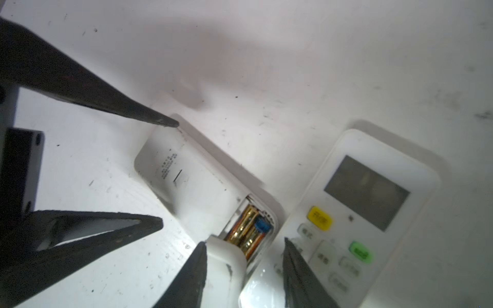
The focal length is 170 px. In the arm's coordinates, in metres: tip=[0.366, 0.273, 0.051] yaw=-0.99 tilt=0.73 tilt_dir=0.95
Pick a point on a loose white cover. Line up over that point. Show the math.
Loose white cover: pixel (226, 262)
Spot straight below the gripper: (256, 236)
Offset right in the image ≈ -0.019 m
Offset up in the image ≈ -0.014 m
Image right, in the arm's axes = (cos(yaw), sin(yaw)) = (cos(-0.99), sin(-0.99)) = (0.549, -0.836)
Image up, in the arm's axes = (-sin(yaw), cos(yaw)) = (0.836, 0.549)
Move = offset right × image right + offset up × image up = -0.019 × (0.549, -0.836) + (-0.014) × (0.836, 0.549) = (-0.022, 0.008) m
New position = tip + move = (0.366, 0.273) + (-0.022, 0.008) = (0.344, 0.281) m
Length of the move = √((-0.022)² + 0.008²) = 0.023 m
Already lined up (within 0.02 m)? 0.023 ≥ 0.02, so no
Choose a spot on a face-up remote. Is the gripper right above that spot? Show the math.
Face-up remote: pixel (368, 203)
Spot straight below the gripper: (256, 236)
Offset right in the image ≈ 0.068 m
Offset up in the image ≈ 0.024 m
Image right, in the arm's axes = (cos(yaw), sin(yaw)) = (cos(-0.99), sin(-0.99)) = (0.549, -0.836)
Image up, in the arm's axes = (-sin(yaw), cos(yaw)) = (0.836, 0.549)
Move = offset right × image right + offset up × image up = 0.068 × (0.549, -0.836) + 0.024 × (0.836, 0.549) = (0.057, -0.044) m
New position = tip + move = (0.366, 0.273) + (0.057, -0.044) = (0.423, 0.229) m
Length of the move = √(0.057² + (-0.044)²) = 0.072 m
Lined up (within 0.02 m)? 0.072 ≥ 0.02, so no
